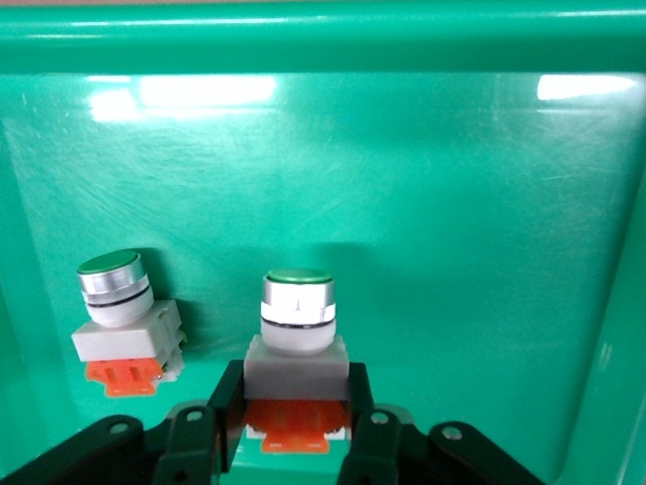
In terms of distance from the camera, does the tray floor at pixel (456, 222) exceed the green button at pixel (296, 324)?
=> Yes
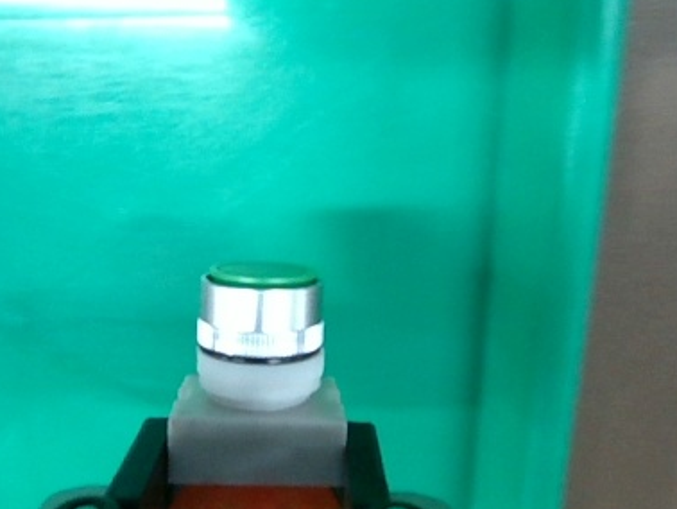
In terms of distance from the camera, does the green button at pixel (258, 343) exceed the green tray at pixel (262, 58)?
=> No
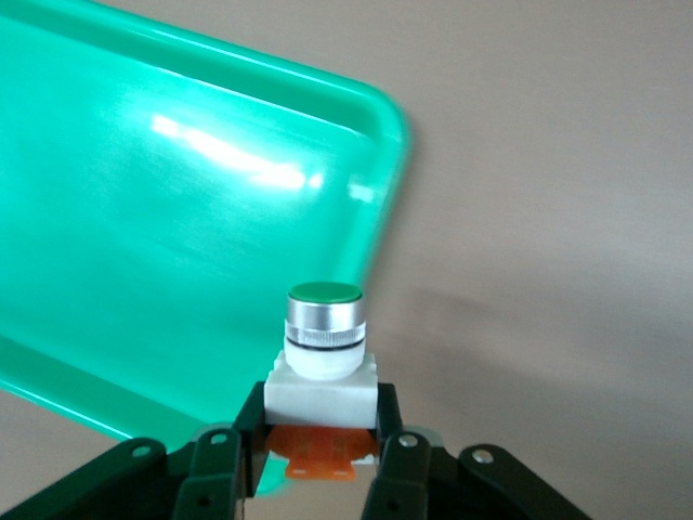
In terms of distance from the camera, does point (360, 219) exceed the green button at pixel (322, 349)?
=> Yes
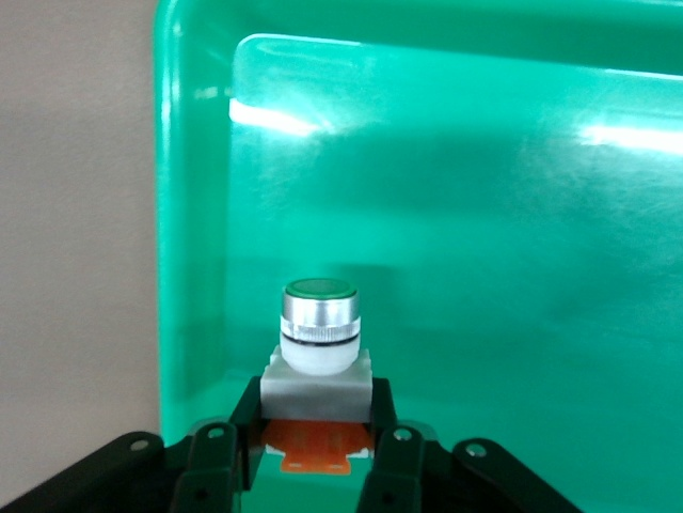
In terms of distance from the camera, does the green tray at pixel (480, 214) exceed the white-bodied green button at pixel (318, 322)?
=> Yes
